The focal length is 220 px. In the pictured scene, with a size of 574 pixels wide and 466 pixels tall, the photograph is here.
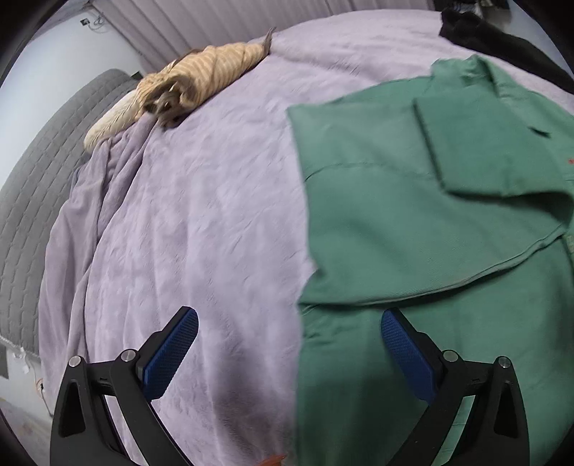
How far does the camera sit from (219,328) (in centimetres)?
14.8

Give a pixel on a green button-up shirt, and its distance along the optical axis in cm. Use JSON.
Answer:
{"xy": [431, 251], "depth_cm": 11.0}

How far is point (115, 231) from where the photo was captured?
0.32 m

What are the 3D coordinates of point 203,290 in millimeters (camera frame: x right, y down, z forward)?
(-70, 39, 171)

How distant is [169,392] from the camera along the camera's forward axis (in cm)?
13.0

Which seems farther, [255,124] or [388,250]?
[255,124]

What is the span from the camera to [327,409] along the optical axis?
9.7 centimetres

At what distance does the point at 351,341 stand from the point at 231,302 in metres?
0.09

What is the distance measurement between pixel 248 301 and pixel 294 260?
44mm

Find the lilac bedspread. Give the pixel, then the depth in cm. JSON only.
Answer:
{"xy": [197, 233], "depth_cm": 21.2}

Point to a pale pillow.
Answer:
(111, 122)

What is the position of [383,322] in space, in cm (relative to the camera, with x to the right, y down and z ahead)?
(5.2, 4.3, 10.7)

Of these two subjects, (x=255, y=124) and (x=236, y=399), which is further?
(x=255, y=124)

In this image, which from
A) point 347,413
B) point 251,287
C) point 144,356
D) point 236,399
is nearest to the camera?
point 144,356

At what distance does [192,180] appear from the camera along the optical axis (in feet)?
0.89

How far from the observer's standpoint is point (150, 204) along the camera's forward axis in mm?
292

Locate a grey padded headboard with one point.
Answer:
[32,186]

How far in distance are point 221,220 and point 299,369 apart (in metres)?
0.15

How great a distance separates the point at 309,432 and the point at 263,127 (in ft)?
1.05

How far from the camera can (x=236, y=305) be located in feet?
0.51

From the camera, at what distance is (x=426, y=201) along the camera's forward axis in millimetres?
124
